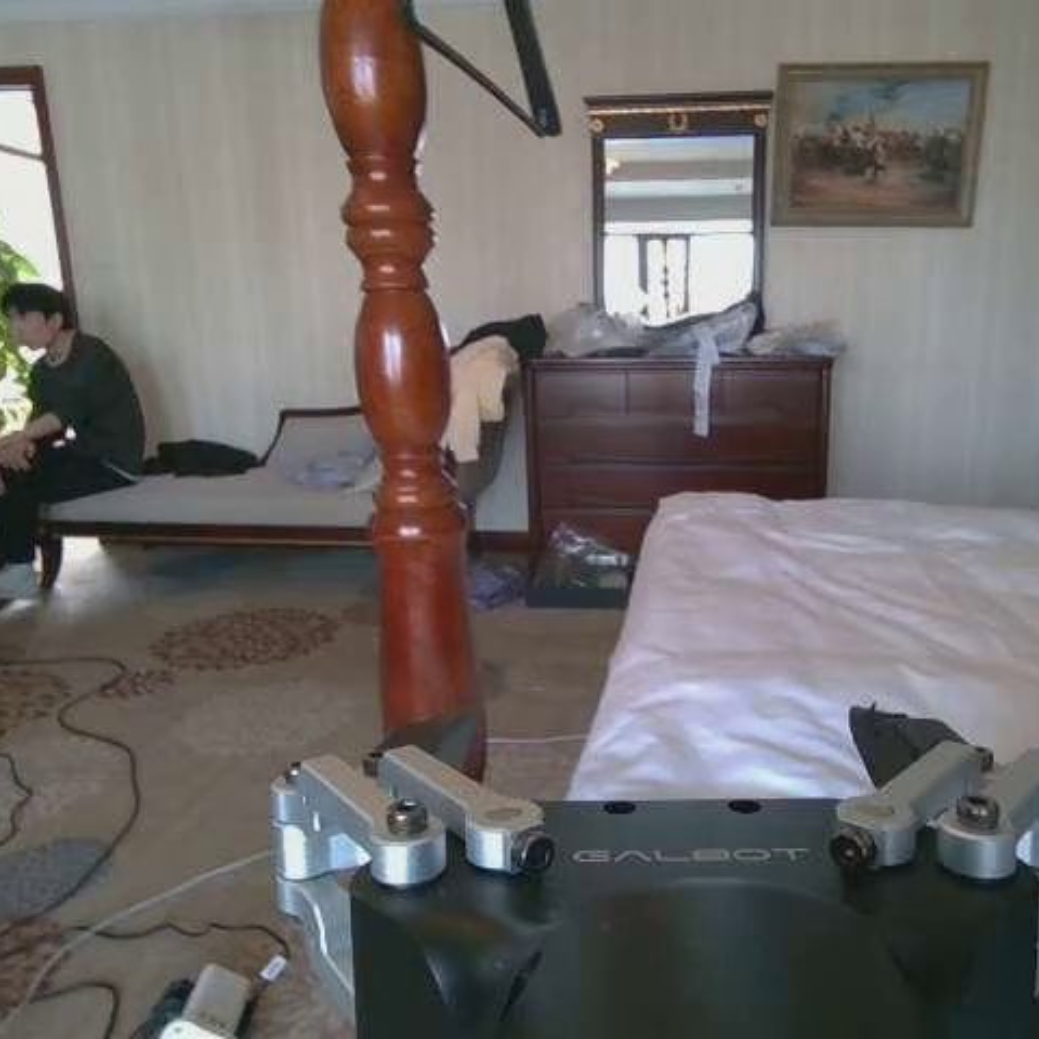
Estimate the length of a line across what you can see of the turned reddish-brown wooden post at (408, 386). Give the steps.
True size ≈ 7.1 cm
Endpoints: (360, 391), (446, 383)
Size in pixels = √((446 - 360)² + (391 - 383)²) = 86 px
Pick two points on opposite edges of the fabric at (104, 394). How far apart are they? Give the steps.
True size ≈ 31.9 cm
Endpoints: (73, 434), (126, 369)
Size in pixels = √((126 - 73)² + (434 - 369)²) = 84 px
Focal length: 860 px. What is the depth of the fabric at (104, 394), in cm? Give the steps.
Depth = focal length × true size / size in pixels = 860 × 31.9 / 84 = 326.6 cm
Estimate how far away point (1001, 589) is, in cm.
123.8
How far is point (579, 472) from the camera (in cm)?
335.0
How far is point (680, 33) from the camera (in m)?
3.40
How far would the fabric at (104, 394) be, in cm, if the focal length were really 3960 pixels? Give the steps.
Depth = focal length × true size / size in pixels = 3960 × 31.9 / 84 = 1503.9 cm
